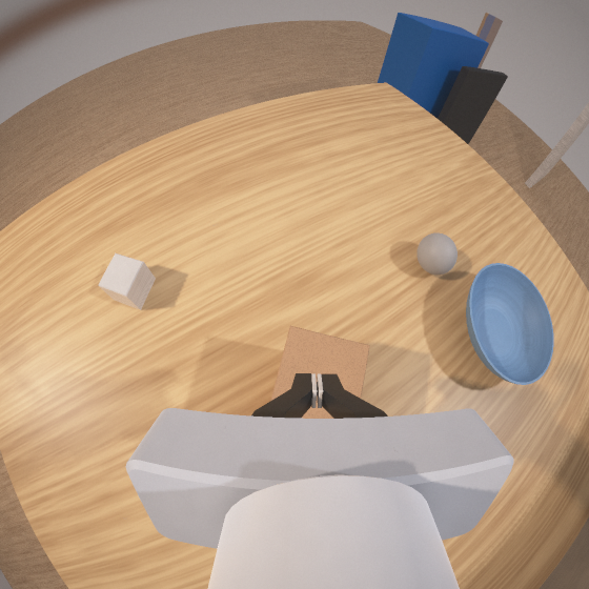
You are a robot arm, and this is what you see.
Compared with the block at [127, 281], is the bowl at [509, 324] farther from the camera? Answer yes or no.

Yes.

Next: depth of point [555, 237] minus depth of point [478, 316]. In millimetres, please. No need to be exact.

~1387 millimetres.

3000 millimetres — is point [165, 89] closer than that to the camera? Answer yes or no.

Yes.

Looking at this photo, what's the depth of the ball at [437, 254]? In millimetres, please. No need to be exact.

~316 millimetres.

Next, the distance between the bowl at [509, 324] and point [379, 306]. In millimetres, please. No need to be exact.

~208 millimetres.

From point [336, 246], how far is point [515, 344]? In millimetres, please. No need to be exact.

~290 millimetres.

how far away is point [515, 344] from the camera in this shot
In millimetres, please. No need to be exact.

~321 millimetres.

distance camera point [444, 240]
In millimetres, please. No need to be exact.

~316 millimetres.

